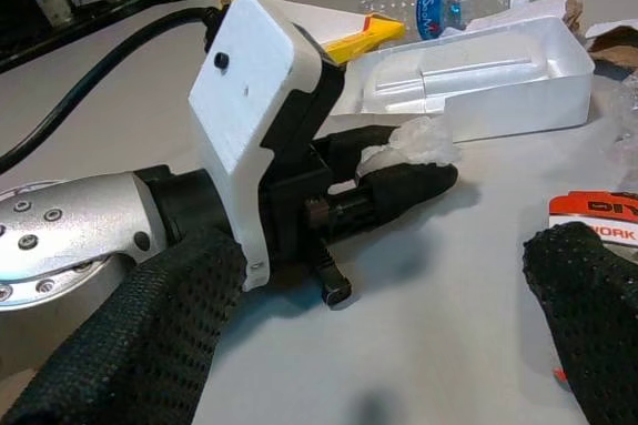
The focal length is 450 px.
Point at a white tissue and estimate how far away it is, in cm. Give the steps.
Pixel: (423, 140)
Edges: (362, 150), (451, 138)
Apparent span = sqrt((451 - 362)^2 + (150 - 138)^2) = 90 px
True span: about 4.2 cm
Distance from the camera = focal length * true span / apparent span = 450 * 4.2 / 90 = 21.0 cm
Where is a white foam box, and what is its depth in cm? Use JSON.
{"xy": [518, 77], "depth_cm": 25.7}
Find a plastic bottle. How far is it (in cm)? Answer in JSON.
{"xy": [429, 8], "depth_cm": 37.4}
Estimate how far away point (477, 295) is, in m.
0.176
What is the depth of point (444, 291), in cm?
18.2
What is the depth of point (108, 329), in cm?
6.3
